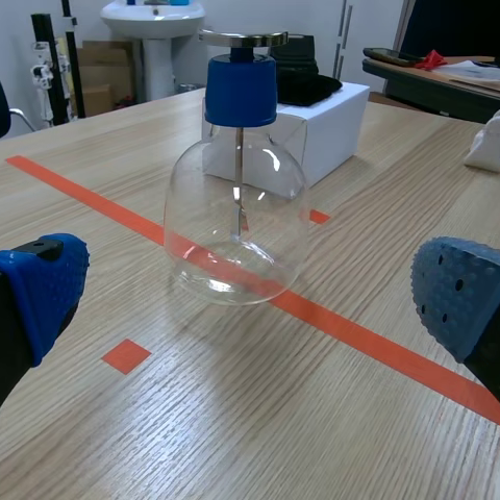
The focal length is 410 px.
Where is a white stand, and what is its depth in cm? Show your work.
Pixel: (159, 80)
Endpoints: (145, 69), (172, 68)
Size in the image = sqrt((172 - 145)^2 + (69 - 68)^2) = 27 px
Real size: about 15.1 cm
Distance = focal length * real size / size in the image = 410 * 15.1 / 27 = 229.3 cm
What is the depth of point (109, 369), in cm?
22.0
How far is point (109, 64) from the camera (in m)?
2.294
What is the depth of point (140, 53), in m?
2.296
